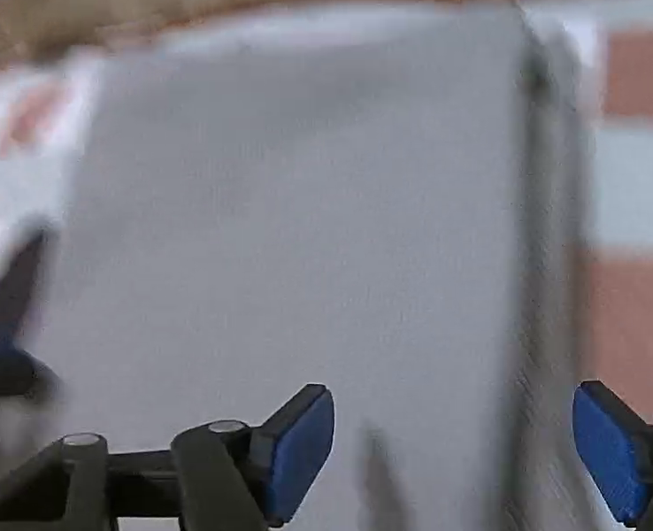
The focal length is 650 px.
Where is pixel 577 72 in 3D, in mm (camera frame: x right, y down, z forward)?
(111, -88, 273)

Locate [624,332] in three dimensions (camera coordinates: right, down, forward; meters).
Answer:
(0.097, 0.023, 0.202)

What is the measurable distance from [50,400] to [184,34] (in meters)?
0.259

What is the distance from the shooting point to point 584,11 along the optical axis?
0.294 meters

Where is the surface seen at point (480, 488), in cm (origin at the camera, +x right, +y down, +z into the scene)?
(4.5, 6.9, 19.2)

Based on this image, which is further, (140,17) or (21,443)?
(140,17)

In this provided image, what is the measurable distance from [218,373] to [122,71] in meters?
0.250

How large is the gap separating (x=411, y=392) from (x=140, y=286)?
0.463ft

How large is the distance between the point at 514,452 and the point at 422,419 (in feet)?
0.108

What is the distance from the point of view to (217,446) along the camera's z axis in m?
0.096

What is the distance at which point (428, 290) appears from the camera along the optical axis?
23.8 centimetres

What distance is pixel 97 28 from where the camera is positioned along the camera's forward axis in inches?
19.18

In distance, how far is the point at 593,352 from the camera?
203 mm

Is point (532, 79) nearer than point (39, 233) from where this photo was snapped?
Yes

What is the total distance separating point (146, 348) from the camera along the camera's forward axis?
27.3 cm

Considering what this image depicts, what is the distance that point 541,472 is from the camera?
7.40 inches

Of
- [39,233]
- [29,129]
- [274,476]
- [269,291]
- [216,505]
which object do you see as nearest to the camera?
[216,505]

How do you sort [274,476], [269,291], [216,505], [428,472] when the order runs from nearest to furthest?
[216,505], [274,476], [428,472], [269,291]

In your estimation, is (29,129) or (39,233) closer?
(39,233)

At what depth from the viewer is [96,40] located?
47.9cm

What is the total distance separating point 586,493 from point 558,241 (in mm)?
94

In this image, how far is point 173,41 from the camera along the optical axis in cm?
42.4
